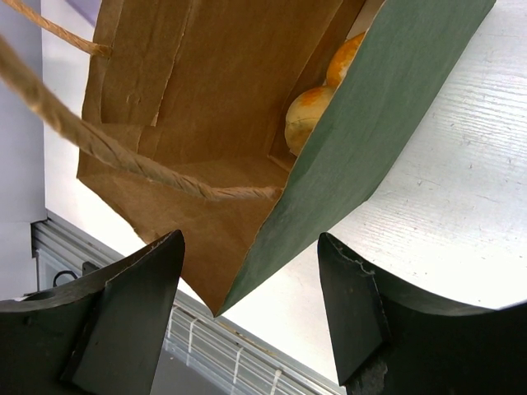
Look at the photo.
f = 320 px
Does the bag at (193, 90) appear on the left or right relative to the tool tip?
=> Left
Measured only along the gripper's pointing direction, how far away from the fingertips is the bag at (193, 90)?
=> 11.0 cm
